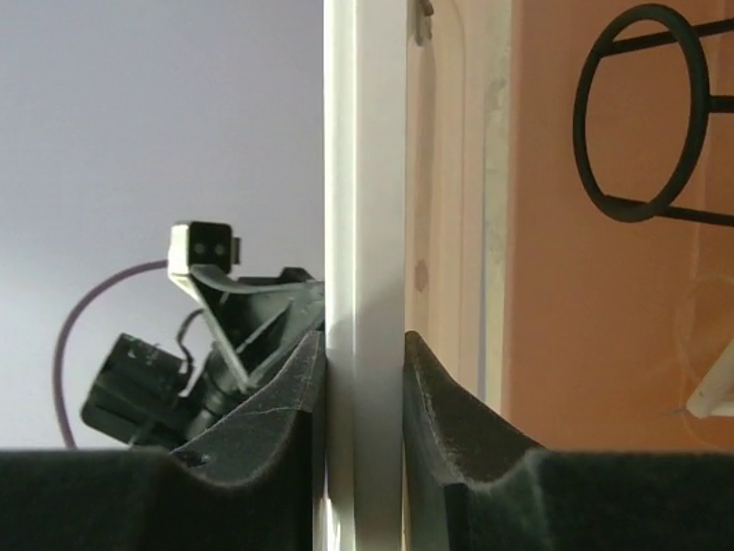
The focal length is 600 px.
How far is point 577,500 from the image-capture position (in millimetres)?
33

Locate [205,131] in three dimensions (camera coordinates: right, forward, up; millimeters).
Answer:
(-193, 718, 172)

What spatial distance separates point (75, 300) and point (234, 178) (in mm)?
242

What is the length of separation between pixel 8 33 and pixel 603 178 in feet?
2.23

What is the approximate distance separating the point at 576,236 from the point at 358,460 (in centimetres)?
22.6

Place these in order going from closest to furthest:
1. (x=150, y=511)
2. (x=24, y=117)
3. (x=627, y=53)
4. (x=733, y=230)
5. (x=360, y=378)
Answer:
1. (x=150, y=511)
2. (x=360, y=378)
3. (x=627, y=53)
4. (x=733, y=230)
5. (x=24, y=117)

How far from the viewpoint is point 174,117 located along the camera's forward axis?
0.71m

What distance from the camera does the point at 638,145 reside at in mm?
295

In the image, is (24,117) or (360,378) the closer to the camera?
(360,378)

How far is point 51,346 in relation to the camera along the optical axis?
72.3cm

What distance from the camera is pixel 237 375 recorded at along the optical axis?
0.38 meters

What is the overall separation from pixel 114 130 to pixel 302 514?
713 mm

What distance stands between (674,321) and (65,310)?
66.3cm

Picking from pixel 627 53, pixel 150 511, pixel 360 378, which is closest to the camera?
pixel 150 511

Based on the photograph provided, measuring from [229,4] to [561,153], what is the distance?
548 mm

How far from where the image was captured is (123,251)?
0.72 metres

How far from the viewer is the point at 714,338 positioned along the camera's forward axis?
0.32m

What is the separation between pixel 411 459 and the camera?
0.312 ft

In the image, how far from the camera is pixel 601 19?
0.28 metres

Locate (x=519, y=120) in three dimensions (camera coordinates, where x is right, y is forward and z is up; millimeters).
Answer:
(74, 288, 75)

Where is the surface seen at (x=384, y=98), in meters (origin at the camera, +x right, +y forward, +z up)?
(0.003, 0.107, 0.031)

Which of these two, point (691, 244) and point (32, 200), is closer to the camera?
point (691, 244)

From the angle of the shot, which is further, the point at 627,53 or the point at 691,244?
the point at 691,244
